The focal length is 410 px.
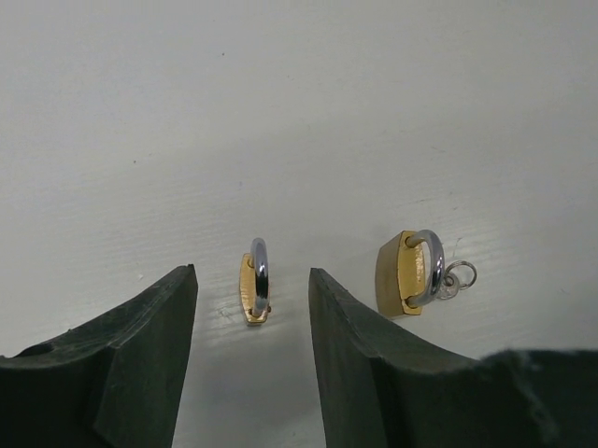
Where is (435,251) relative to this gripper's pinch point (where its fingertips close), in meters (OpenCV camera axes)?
(0.070, -0.007, 0.015)

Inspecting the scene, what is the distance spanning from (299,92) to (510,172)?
126 millimetres

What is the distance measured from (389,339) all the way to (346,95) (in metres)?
0.18

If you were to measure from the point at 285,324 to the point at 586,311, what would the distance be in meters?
0.15

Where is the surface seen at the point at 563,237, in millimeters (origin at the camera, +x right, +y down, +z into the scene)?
(141, 7, 227)

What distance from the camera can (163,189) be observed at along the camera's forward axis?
203 millimetres

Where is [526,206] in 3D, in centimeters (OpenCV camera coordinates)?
(12.3, -0.9, 23.0)

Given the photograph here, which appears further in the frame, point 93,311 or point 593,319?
point 593,319

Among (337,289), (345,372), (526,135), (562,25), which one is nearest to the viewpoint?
(345,372)

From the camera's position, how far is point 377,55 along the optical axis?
0.810ft

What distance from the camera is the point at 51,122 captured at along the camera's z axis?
20.5 cm

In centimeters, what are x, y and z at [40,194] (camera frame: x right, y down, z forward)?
(-13.0, -1.5, 19.3)

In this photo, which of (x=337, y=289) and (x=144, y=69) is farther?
(x=144, y=69)

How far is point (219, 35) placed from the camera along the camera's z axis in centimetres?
23.6

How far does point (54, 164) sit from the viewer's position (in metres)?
0.20

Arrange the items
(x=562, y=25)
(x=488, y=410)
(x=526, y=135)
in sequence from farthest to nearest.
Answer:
1. (x=562, y=25)
2. (x=526, y=135)
3. (x=488, y=410)

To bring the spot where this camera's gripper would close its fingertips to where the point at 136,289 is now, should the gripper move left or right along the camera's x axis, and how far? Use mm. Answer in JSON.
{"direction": "left", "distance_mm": 60}

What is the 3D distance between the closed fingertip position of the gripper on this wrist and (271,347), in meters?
0.06

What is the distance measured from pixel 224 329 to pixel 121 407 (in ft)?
0.38

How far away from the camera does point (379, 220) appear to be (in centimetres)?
21.5

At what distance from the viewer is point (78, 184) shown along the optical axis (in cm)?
19.8

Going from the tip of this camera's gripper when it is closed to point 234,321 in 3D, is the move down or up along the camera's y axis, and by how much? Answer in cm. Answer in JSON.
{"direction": "down", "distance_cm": 2.8}

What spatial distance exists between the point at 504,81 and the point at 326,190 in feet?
0.44

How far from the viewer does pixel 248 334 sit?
0.618 ft

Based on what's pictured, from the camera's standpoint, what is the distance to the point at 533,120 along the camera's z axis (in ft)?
0.81

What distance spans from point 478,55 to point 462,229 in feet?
0.38

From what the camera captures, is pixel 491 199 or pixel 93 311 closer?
pixel 93 311
